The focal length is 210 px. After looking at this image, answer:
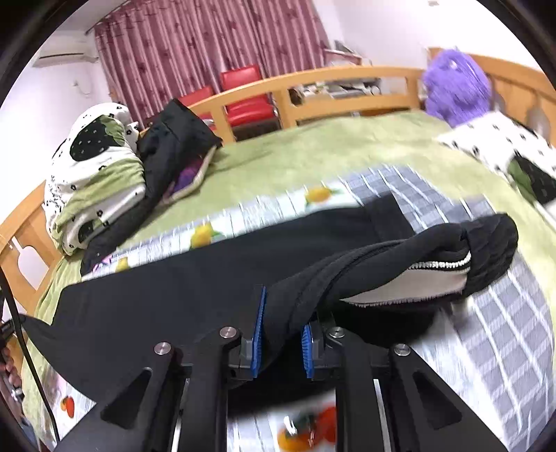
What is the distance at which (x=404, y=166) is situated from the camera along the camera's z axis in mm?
430

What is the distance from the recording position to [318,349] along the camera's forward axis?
0.070 m

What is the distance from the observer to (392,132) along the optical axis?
2.097ft

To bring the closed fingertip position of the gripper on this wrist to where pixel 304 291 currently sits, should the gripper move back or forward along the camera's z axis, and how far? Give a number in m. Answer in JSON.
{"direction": "back", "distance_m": 0.036}

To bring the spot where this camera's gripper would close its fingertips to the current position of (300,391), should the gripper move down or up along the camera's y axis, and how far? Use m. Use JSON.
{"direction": "down", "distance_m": 0.113}

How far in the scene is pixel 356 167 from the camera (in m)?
0.484

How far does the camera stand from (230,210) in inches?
18.28

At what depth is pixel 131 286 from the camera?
34.3cm

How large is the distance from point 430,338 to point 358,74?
966 millimetres

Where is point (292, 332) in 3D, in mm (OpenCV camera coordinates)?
(4, 41, 85)

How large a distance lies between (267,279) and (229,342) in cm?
21.5

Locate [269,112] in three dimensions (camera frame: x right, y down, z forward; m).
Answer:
(-0.096, -0.952, 1.446)

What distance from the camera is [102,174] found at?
44.1 cm

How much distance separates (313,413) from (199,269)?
271 mm

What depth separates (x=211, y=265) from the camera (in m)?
0.332

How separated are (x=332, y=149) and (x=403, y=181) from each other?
11.10 inches

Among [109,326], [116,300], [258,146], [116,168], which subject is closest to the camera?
[109,326]

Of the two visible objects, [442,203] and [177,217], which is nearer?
[442,203]

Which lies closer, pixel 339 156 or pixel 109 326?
pixel 109 326

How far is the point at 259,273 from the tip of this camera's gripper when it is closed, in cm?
16.8

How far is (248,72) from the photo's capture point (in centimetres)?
154.0

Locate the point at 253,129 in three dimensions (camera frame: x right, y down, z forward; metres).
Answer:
(-0.219, -0.810, 1.475)

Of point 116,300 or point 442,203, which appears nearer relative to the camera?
point 442,203

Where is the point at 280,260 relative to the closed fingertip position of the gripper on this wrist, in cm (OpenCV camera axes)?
(-0.4, -0.4, 16.9)

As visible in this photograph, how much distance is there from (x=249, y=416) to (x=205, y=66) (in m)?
2.390

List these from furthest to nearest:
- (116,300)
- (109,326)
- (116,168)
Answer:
(116,168) → (116,300) → (109,326)

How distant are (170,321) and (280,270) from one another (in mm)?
182
